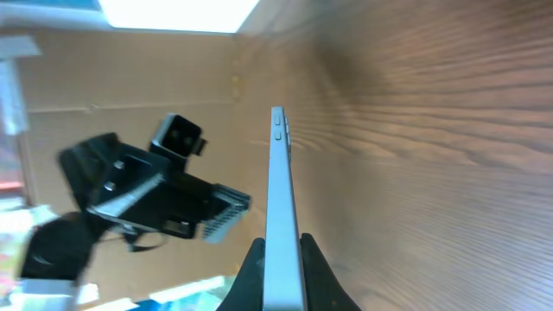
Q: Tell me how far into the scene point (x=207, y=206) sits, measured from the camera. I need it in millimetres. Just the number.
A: 322
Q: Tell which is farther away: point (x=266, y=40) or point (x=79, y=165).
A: point (x=266, y=40)
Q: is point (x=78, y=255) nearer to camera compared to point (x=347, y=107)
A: Yep.
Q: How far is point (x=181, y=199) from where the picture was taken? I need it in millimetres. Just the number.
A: 306
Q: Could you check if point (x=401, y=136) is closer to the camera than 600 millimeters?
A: Yep.
